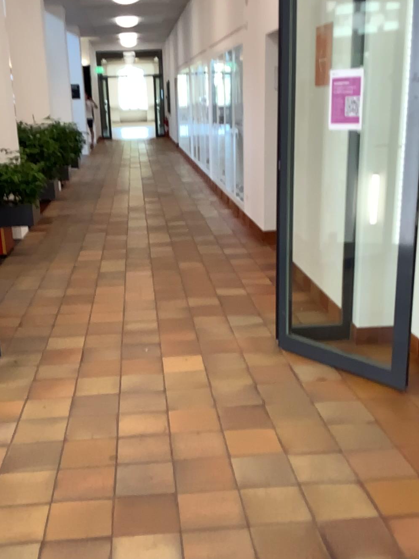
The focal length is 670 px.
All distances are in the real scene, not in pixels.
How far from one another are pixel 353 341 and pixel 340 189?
1.01 meters

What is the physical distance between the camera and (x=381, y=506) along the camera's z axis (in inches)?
104

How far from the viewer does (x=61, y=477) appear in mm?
2862

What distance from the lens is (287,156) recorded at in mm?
3990

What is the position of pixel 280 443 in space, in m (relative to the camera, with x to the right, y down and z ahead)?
(0.33, 0.77, 3.15)

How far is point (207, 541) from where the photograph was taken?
8.04 feet

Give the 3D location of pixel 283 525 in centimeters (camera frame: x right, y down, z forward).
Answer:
(28, 93, 253)

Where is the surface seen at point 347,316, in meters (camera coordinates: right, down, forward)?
(0.90, 0.24, 4.41)

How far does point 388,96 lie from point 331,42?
2.08 feet

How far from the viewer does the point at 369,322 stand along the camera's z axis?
435 centimetres

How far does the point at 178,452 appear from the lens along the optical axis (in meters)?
3.07

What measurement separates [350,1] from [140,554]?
3.34 metres

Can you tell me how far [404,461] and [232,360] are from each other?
1.42 meters

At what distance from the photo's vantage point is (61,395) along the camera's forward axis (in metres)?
3.69

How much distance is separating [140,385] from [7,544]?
1.47 metres

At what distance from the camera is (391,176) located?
398 centimetres

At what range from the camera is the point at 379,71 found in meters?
3.97

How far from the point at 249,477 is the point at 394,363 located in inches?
49.4
